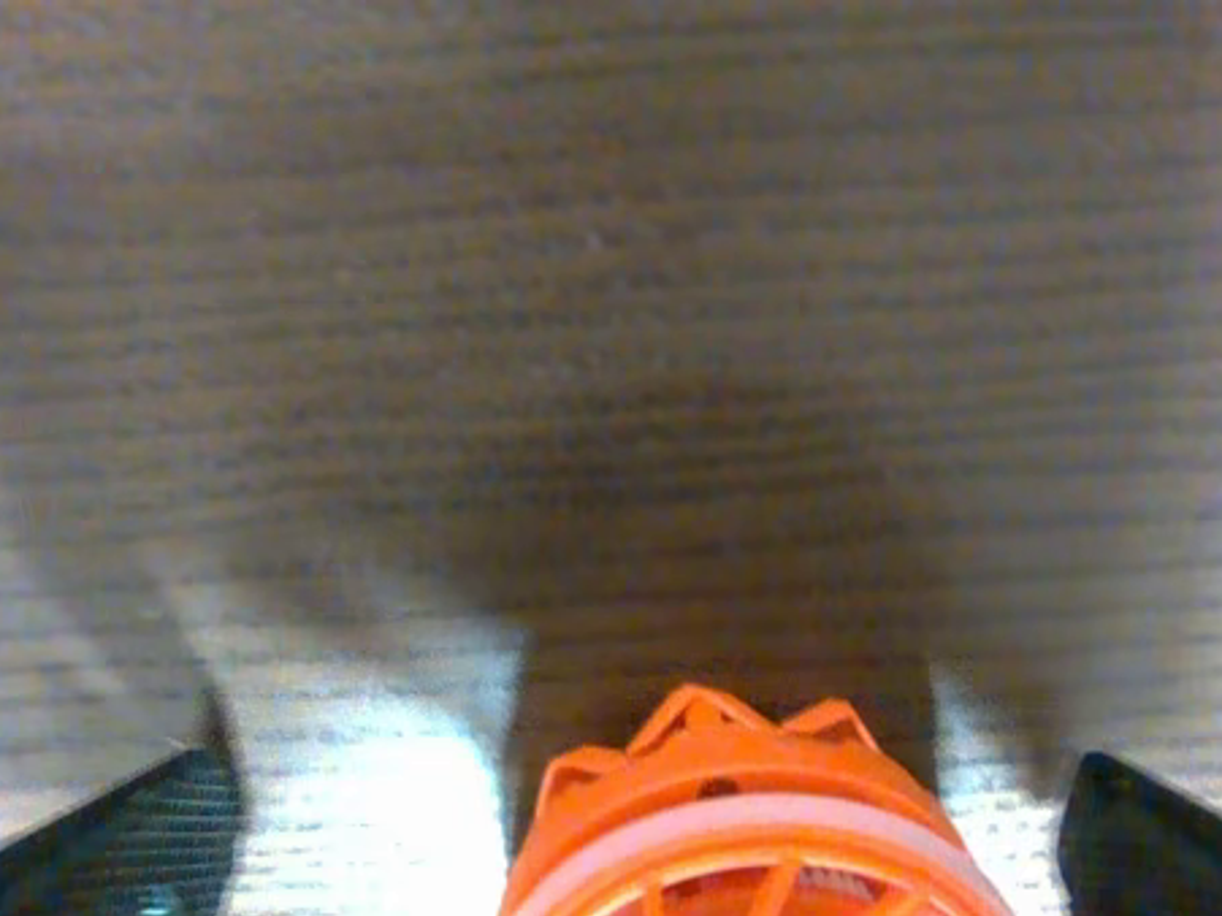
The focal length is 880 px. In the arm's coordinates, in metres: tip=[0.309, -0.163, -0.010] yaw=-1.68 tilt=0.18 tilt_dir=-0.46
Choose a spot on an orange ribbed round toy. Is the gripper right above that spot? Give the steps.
Orange ribbed round toy: at (743, 849)
Going straight down, the gripper lands at: (623, 800)
Offset right in the image ≈ 0.009 m
Offset up in the image ≈ 0.008 m, after correcting for the viewing angle (in raw pixels, the point is below the landing spot)
Image right, in the arm's axes = (cos(yaw), sin(yaw)) = (cos(-1.68), sin(-1.68)) = (-0.109, -0.994)
Image up, in the arm's axes = (-sin(yaw), cos(yaw)) = (0.994, -0.109)
Move = offset right · image right + offset up · image up = 0.009 · (-0.109, -0.994) + 0.008 · (0.994, -0.109) = (0.007, -0.010) m
Goal = tip + move = (0.309, -0.163) + (0.007, -0.010) = (0.316, -0.173) m
Distance to move = √(0.007² + (-0.010)²) = 0.012 m
Lined up (within 0.02 m)? 0.012 < 0.02, so yes
